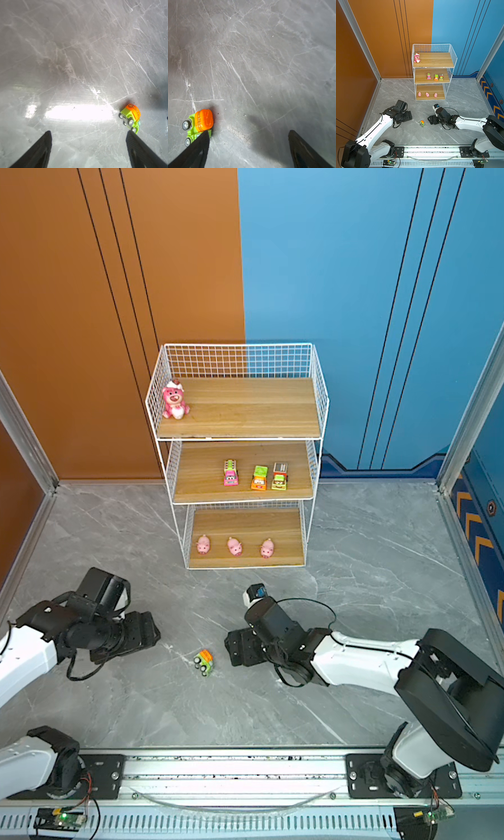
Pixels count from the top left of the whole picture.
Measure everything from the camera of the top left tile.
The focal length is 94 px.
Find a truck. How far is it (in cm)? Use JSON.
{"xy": [131, 116], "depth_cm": 18.6}
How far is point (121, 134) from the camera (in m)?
0.219
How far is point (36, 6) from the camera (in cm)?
12.9
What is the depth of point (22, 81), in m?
0.140
